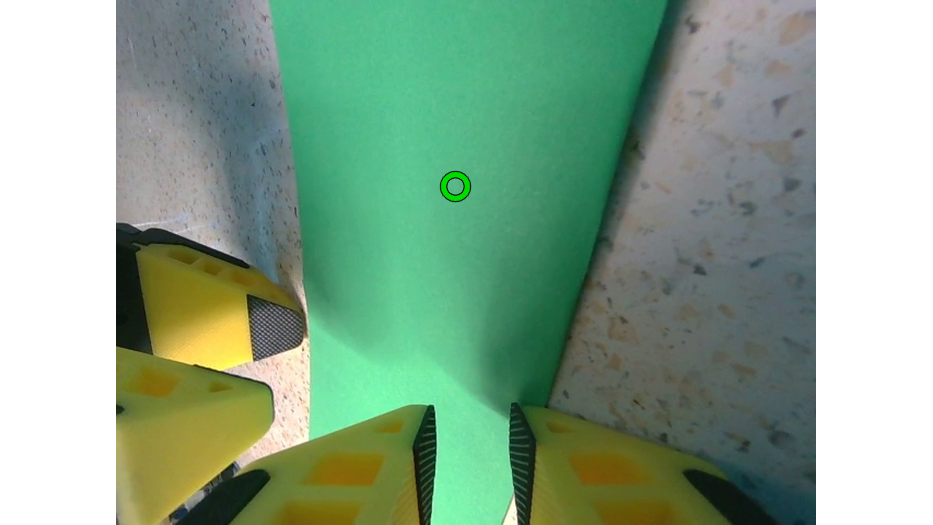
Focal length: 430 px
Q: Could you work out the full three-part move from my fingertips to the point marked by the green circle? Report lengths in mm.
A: Left 4mm, then up 47mm, then forward 20mm.
